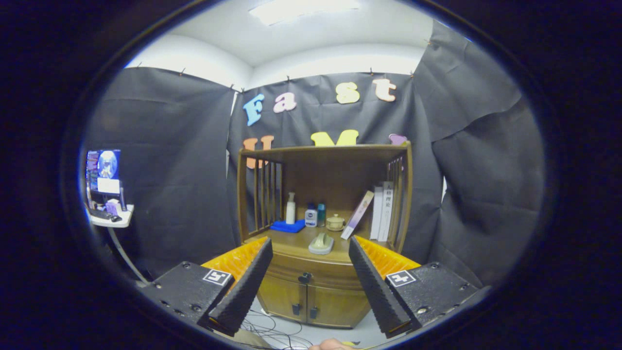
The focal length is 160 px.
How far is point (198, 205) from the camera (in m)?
1.021
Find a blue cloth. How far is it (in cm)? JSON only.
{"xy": [279, 226], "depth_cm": 69.5}
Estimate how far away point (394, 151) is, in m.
0.422
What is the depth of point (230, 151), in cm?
134.3
